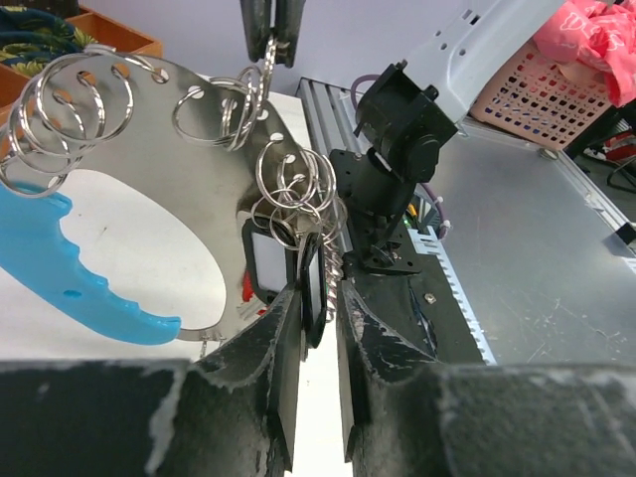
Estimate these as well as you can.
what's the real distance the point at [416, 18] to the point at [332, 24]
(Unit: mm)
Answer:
About 135mm.
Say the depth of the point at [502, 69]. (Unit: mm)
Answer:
The point at [502, 69] sits about 692mm away.
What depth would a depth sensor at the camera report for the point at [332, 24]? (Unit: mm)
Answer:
It's roughly 594mm from the lens.
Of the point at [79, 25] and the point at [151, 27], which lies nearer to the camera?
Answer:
The point at [79, 25] is closer.
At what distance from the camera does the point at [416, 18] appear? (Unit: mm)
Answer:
Around 606mm.
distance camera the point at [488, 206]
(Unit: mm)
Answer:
It's about 556mm away.
